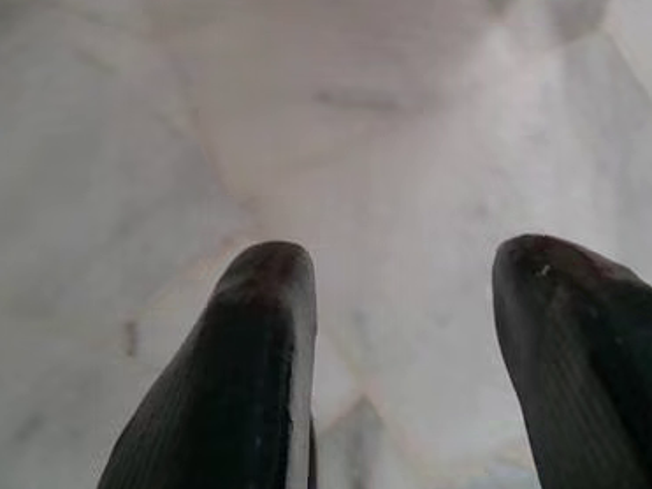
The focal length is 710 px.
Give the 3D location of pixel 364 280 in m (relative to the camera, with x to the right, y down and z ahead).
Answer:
(0.037, 0.035, 0.683)

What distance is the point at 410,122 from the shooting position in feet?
2.337

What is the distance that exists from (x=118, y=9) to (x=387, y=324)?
0.452m

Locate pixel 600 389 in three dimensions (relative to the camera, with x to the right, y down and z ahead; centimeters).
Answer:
(2.5, 1.3, 6.6)

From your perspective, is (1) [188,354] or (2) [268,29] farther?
(2) [268,29]

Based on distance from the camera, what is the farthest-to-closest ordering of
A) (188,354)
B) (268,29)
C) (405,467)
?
(268,29)
(405,467)
(188,354)

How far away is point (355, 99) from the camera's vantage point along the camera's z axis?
0.721m

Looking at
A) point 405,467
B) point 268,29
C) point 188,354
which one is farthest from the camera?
point 268,29

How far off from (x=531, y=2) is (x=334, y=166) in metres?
0.266

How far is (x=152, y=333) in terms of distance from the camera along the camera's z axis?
686 mm

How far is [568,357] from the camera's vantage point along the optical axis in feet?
0.241

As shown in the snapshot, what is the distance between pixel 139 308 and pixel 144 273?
3.4 centimetres

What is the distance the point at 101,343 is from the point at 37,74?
0.311 meters

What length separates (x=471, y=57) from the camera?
0.721 meters

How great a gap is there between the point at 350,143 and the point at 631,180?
27.7 centimetres

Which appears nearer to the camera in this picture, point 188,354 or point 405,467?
point 188,354

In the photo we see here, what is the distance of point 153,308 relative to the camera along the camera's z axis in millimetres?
689

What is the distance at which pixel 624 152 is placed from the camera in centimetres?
69.8

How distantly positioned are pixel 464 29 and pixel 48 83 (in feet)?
1.475

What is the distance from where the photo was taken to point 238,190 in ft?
2.309

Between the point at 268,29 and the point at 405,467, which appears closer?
the point at 405,467

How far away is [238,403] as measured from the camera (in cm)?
6.3

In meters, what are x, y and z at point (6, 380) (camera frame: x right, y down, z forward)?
(-0.308, 0.132, 0.689)
